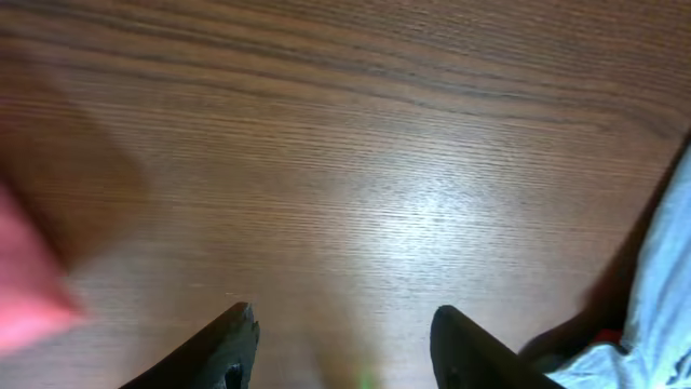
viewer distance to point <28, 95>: 159 mm
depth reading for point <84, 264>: 211 mm
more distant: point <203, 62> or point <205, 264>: point <205, 264>
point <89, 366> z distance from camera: 259 mm
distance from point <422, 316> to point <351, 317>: 58 mm
